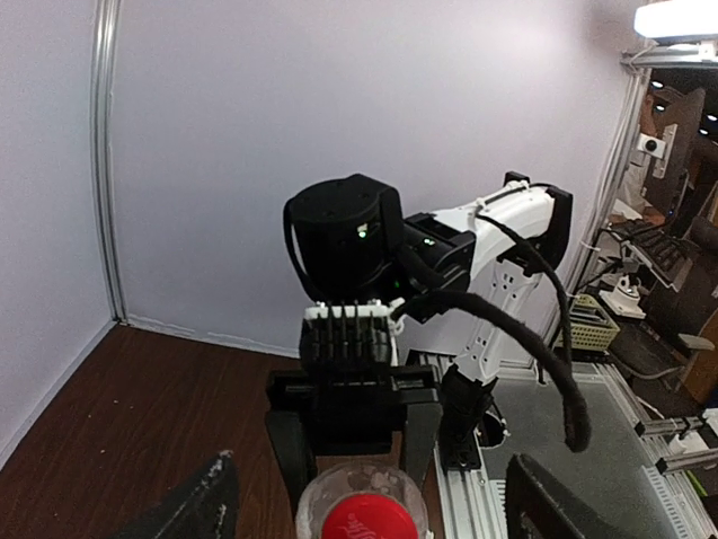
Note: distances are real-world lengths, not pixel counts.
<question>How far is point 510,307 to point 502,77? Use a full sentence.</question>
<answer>The estimated distance from point 502,77 to point 510,307 is 0.401 m.</answer>
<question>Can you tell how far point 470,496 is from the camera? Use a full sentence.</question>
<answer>Looking through the camera, point 470,496 is about 0.509 m away.</answer>
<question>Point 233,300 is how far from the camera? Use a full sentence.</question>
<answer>Point 233,300 sits 0.782 m from the camera.</answer>
